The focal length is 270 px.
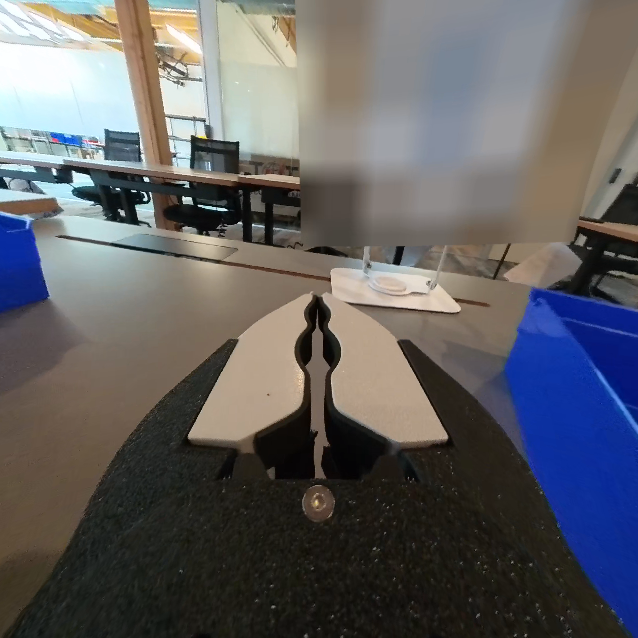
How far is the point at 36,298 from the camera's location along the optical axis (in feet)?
1.143

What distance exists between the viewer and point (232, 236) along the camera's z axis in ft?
11.058

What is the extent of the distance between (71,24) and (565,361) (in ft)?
19.504

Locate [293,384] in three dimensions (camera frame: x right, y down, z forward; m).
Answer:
(-0.007, 0.019, 0.077)

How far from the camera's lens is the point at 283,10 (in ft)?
9.728

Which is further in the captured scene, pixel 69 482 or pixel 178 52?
pixel 178 52

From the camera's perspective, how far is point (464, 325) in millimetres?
424

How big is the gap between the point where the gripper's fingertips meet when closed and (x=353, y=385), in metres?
0.073

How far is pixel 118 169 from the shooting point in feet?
5.653

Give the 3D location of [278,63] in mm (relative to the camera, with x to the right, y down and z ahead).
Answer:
(-475, -3034, 3177)

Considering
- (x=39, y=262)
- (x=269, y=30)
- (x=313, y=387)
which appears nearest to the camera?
(x=313, y=387)

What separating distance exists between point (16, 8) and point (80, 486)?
616.2 cm

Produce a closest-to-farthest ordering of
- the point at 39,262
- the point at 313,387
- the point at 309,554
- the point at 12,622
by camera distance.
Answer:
the point at 309,554, the point at 12,622, the point at 313,387, the point at 39,262

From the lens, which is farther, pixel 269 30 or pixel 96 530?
pixel 269 30

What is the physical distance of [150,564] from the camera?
0.135ft

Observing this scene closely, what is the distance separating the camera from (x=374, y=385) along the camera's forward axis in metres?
0.076

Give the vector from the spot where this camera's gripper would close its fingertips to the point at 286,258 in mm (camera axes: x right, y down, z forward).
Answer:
(-75, -128, 472)

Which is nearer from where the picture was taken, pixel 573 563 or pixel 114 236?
pixel 573 563

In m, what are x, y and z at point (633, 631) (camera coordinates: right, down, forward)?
(0.123, 0.123, 0.105)

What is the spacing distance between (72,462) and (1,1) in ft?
20.599

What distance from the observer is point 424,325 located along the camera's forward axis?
0.410 m

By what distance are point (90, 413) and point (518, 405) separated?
0.390 m

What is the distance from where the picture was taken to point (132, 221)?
7.382 ft

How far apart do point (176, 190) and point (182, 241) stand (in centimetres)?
147.4

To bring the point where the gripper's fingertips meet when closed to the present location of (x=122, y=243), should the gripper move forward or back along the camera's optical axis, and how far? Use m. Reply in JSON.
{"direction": "forward", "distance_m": 0.447}

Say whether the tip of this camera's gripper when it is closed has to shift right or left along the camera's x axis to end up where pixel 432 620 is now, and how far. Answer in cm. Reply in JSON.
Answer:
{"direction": "right", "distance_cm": 1.6}

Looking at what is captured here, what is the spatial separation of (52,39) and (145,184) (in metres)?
3.791
